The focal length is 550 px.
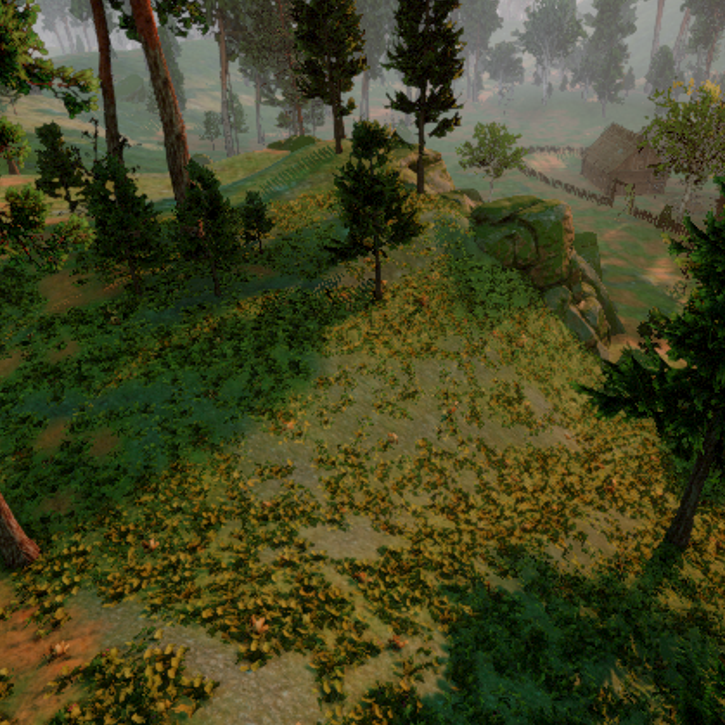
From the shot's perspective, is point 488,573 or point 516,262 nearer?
point 488,573

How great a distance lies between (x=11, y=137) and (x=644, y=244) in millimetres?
63173

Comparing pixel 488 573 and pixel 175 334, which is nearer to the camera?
pixel 488 573

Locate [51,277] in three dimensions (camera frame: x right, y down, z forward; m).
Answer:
(-15.43, -4.29, 28.04)

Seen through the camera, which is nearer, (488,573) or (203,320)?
(488,573)

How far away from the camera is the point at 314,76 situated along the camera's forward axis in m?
39.2

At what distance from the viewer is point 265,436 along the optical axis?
69.4 feet

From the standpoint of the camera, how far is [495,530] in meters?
20.1

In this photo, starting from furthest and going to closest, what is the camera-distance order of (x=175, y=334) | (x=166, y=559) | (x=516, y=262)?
1. (x=516, y=262)
2. (x=175, y=334)
3. (x=166, y=559)

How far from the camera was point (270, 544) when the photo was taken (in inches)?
673

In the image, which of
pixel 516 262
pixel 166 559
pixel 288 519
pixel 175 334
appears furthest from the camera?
pixel 516 262

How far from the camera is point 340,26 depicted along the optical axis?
115 ft

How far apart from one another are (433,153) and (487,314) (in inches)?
818

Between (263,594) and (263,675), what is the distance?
9.08 ft

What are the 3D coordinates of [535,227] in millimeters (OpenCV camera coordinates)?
(10421, -8180, 32549)

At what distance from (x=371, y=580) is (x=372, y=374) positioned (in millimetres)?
10554

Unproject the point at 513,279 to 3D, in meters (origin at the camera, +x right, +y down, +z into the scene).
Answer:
(8.95, -4.99, 32.28)

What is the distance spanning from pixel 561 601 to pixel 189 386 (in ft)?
50.5

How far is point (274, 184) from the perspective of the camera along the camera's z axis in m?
40.2

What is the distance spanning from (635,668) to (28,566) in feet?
58.7

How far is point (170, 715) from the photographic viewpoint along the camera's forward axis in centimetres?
1092

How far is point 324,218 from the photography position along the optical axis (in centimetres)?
3506

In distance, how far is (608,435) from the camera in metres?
30.2
